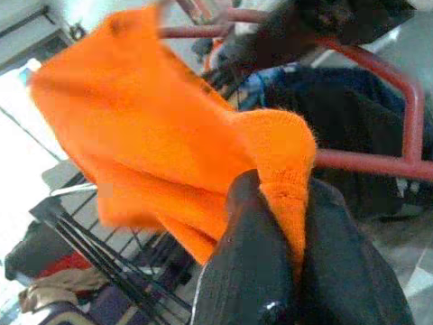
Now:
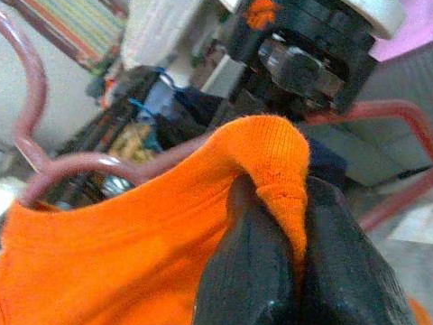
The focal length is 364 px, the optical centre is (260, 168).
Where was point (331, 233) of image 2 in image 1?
on the gripper
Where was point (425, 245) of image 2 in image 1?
out of view
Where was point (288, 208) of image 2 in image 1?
moved
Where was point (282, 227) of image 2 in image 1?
on the gripper
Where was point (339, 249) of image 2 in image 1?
on the gripper
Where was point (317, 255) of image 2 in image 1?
on the gripper
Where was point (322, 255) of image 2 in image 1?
on the gripper
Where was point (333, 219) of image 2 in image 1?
on the gripper
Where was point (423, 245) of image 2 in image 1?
out of view
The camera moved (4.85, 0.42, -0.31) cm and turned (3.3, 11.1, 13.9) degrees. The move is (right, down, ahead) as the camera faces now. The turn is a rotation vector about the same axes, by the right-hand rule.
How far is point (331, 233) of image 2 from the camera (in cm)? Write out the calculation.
Same point in image 1: it moves with the camera, so can't triangulate
Depth by eye ≈ 6.4 cm
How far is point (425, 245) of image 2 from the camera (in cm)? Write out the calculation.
Same point in image 1: out of view, so can't triangulate
Depth by eye ≈ 103.6 cm
